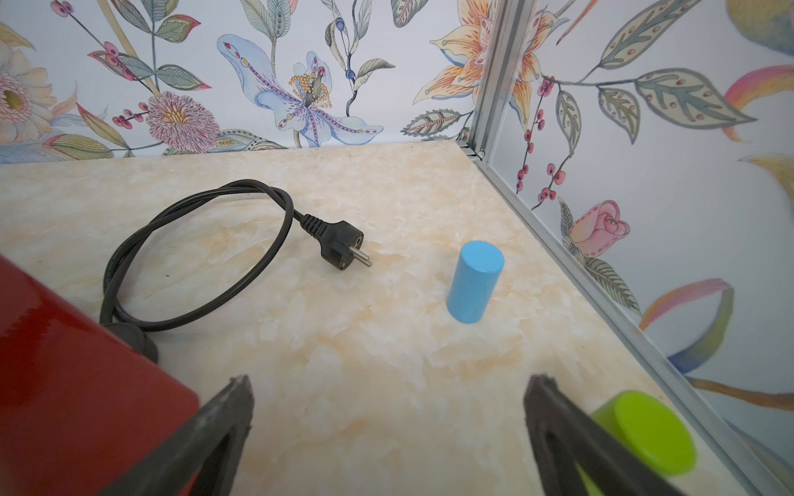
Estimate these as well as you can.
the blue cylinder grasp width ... 2.8 centimetres
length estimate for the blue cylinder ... 6.1 centimetres
